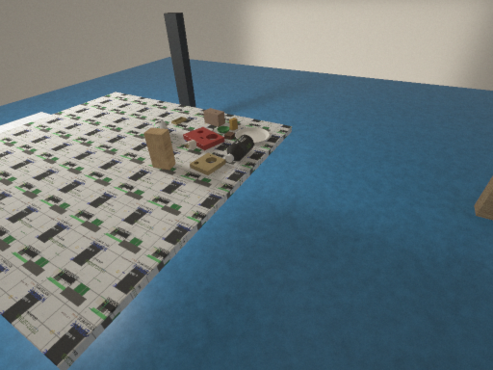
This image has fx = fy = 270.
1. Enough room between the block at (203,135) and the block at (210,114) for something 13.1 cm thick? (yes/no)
No.
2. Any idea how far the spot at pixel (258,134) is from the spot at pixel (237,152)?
26.4 cm.
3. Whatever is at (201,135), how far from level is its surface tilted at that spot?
1 degree.
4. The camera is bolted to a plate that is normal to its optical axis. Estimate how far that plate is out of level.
54 degrees.
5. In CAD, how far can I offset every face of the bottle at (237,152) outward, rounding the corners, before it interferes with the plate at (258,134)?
3.6 cm.
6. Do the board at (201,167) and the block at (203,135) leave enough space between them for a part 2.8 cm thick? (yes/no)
Yes.
